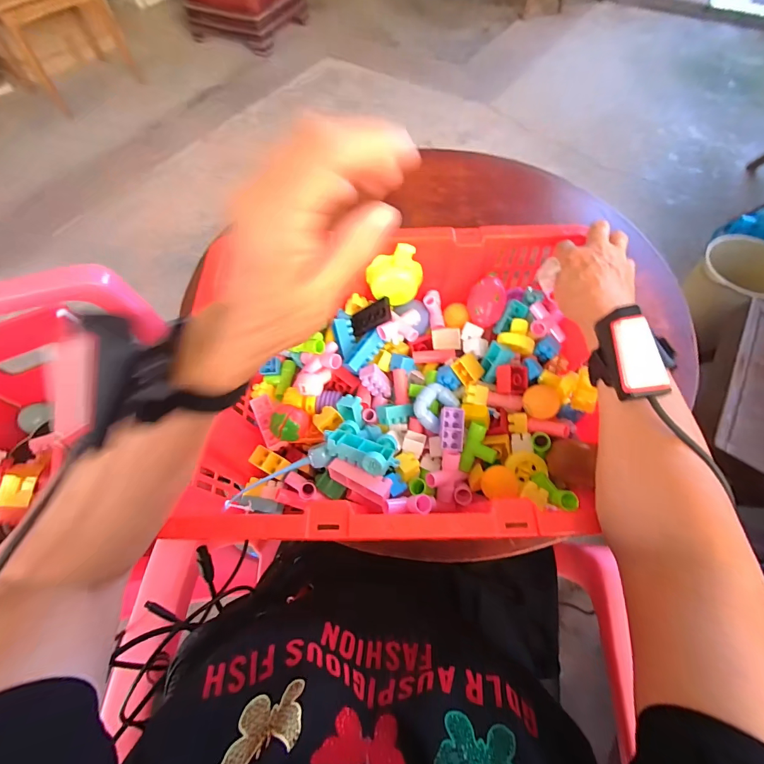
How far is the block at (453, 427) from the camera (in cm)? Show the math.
Edges: (453, 407), (451, 451)
Physical size ≈ 5.1 cm
Size in the image = √((453 - 451)² + (451 - 407)²) = 44 px
Focal length ≈ 370 px
Depth = focal length · physical size / size in the image = 370 · 5.1 / 44 = 42.9 cm
